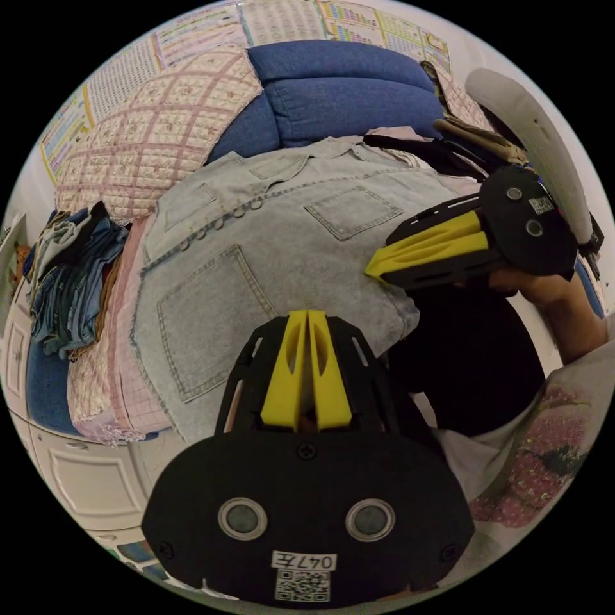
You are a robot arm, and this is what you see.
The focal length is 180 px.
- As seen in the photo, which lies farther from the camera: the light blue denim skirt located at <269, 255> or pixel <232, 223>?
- Pixel <232, 223>.
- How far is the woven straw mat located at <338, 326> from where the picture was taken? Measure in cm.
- I can't tell, because I don't see any woven straw mat.
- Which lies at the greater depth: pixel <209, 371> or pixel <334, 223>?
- Pixel <334, 223>.
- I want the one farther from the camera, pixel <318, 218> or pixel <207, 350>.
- Pixel <318, 218>.
